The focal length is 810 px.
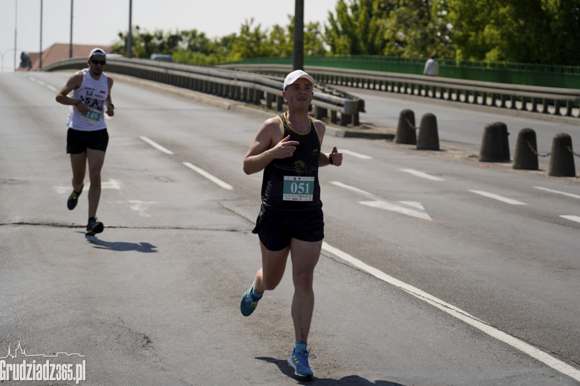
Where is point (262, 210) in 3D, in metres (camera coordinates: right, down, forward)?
(-0.19, 0.12, 5.57)

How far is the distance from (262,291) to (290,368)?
0.75m

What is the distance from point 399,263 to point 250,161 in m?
3.41

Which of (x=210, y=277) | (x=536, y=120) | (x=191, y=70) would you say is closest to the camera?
(x=210, y=277)

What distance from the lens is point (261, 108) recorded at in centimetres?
2747

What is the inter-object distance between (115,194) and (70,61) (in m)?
56.4

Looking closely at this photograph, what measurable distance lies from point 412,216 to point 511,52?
35960 millimetres

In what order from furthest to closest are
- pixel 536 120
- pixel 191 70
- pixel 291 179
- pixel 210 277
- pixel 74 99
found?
1. pixel 191 70
2. pixel 536 120
3. pixel 74 99
4. pixel 210 277
5. pixel 291 179

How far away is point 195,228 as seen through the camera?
32.9ft

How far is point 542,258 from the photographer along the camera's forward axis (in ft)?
29.1

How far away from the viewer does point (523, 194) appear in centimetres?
1348

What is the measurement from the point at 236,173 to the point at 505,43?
3400 centimetres

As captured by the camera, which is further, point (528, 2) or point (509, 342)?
point (528, 2)

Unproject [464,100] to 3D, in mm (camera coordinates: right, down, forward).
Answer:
(7651, -4053, 35640)

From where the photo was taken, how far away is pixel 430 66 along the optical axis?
38670 mm

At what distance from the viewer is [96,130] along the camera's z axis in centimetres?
956

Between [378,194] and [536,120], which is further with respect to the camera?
[536,120]

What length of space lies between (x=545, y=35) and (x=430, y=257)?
121 ft

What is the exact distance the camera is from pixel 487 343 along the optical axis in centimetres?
590

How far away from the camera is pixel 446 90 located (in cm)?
4111

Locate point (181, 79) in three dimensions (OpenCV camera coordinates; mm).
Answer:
(-5076, -5292, 37962)

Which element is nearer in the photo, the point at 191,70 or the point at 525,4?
the point at 191,70

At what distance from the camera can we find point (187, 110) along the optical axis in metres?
27.5
